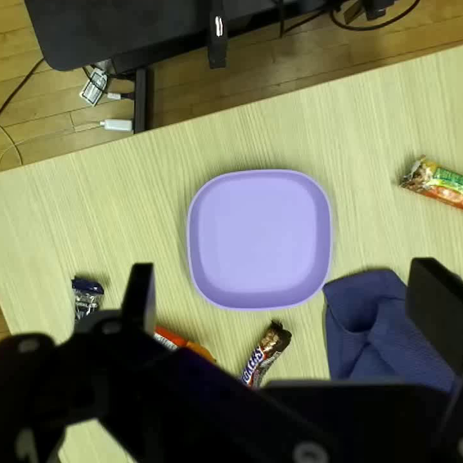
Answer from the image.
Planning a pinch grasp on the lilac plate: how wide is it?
18.5 cm

